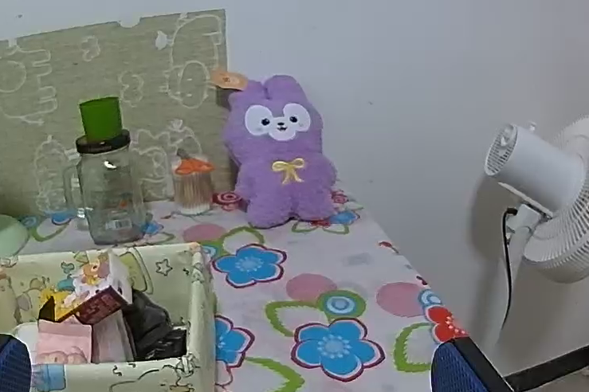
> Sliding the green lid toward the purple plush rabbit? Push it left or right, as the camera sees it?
right
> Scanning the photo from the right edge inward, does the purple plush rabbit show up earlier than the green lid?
yes
